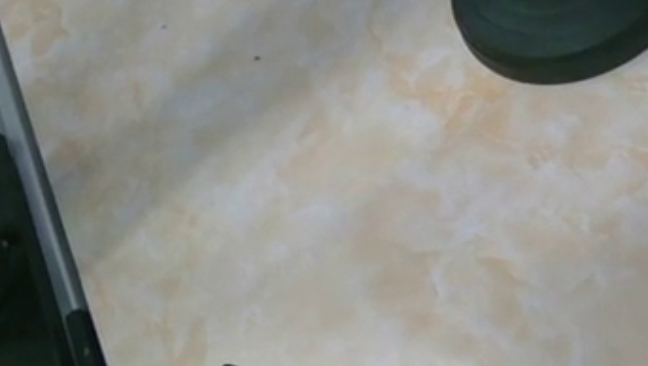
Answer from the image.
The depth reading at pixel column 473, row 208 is 33.1cm.
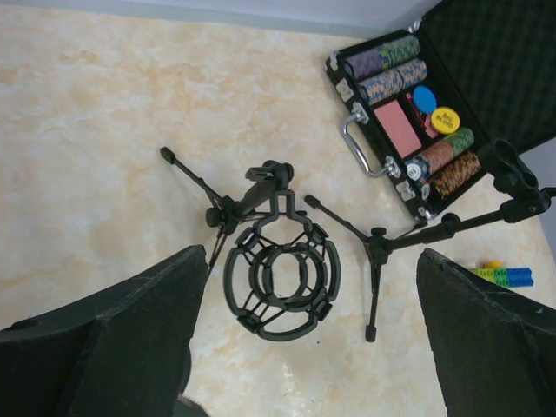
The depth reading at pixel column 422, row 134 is 62.5cm.
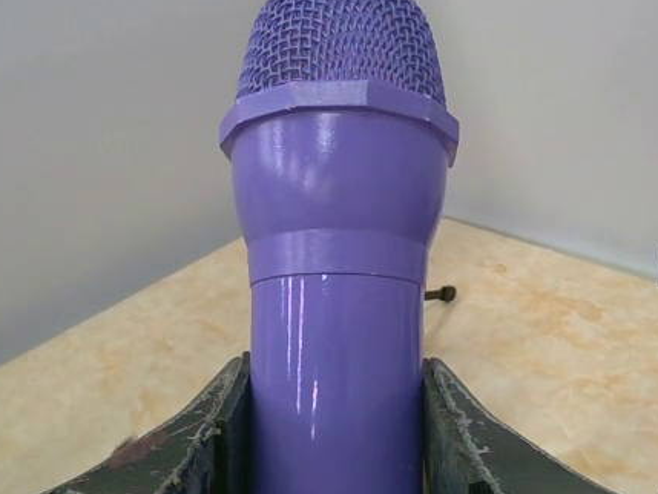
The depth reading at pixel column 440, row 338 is 64.6cm.
